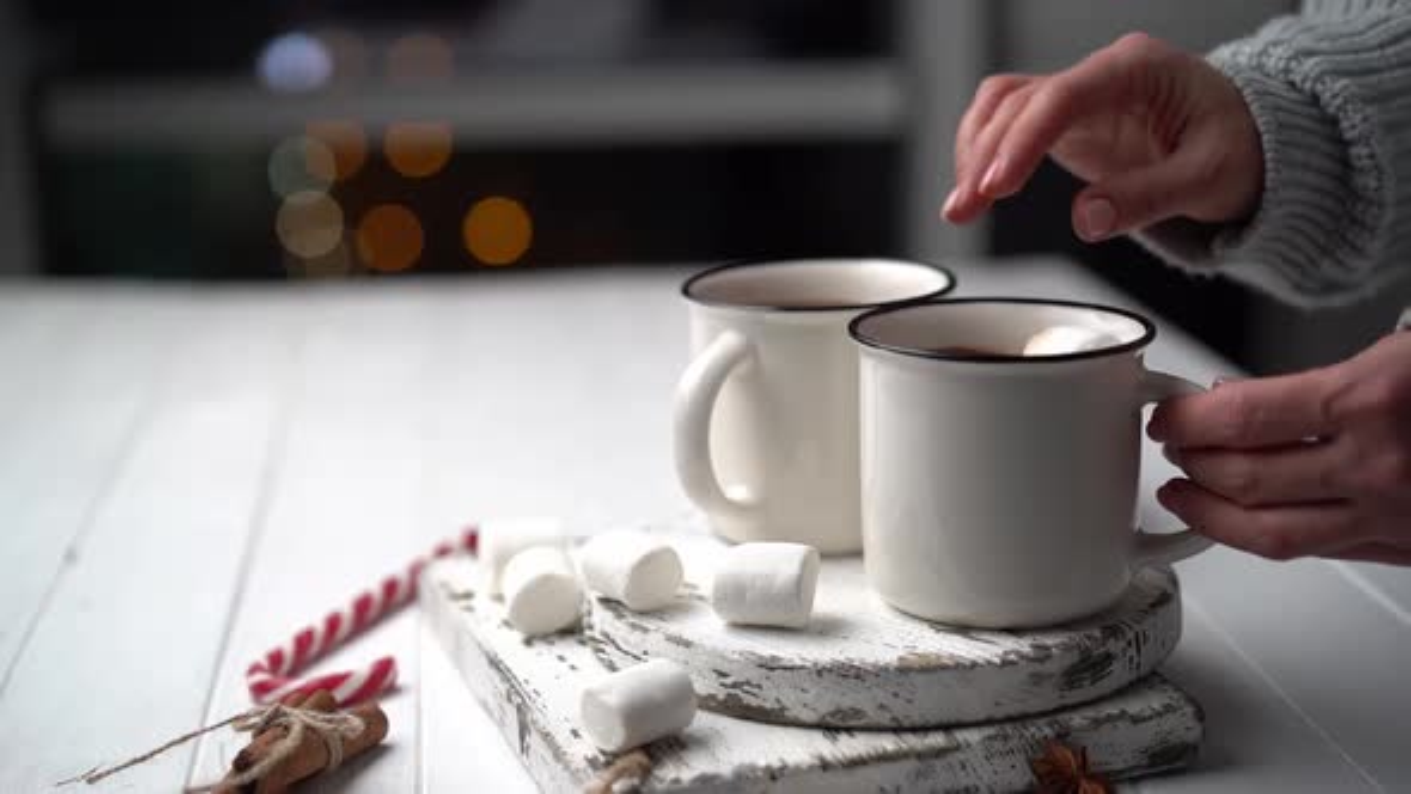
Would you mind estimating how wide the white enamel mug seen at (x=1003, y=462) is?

Approx. 9.2 cm.

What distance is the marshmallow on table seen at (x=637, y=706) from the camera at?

Approx. 69.1 cm.

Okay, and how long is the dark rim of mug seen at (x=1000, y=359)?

Approx. 8.7 cm.

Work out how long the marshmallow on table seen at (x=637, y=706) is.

Approx. 3.1 cm.

